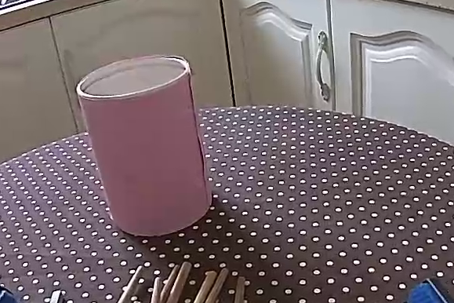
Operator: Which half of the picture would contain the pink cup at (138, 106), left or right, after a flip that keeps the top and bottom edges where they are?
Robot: Right
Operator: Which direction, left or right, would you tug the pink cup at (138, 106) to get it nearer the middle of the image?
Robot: Right
